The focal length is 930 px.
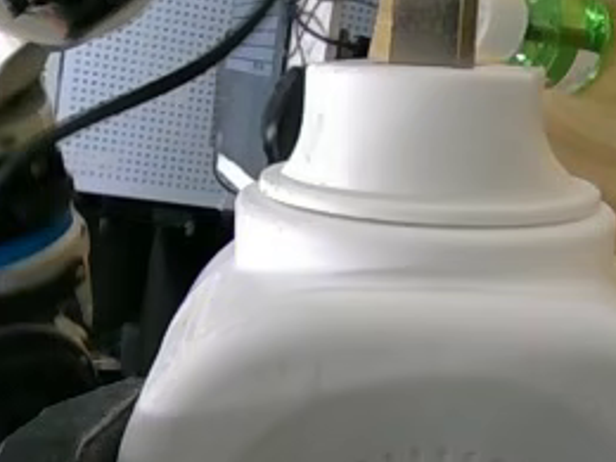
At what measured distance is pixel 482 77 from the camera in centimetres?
7.8

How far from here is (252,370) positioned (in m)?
0.075

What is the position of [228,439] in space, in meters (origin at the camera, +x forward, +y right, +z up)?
(0.075, -0.006, -0.017)

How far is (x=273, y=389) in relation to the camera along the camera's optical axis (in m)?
0.074

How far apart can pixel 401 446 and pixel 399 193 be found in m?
0.021

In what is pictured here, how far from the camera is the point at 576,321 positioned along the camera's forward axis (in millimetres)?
75

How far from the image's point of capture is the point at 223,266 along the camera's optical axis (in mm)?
94

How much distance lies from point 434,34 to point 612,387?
1.34 inches

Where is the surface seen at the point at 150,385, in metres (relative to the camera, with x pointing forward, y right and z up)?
(0.081, -0.014, -0.014)

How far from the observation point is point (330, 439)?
75 mm

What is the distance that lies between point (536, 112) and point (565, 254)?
0.043 ft

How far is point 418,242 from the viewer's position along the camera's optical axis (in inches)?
3.06

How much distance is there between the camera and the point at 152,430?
77mm

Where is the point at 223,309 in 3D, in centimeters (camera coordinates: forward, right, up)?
(8.1, -0.7, -0.7)

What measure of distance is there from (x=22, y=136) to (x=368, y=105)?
262 millimetres

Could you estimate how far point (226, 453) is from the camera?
7.6 cm
